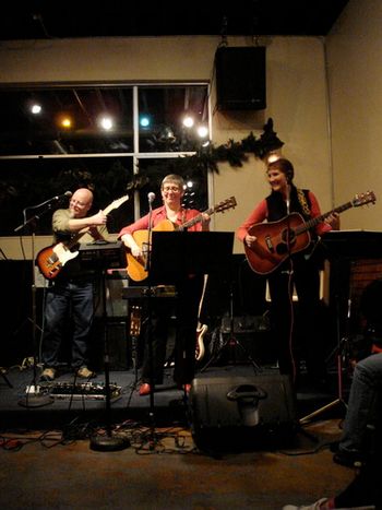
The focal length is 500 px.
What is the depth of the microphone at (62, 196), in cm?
423.8
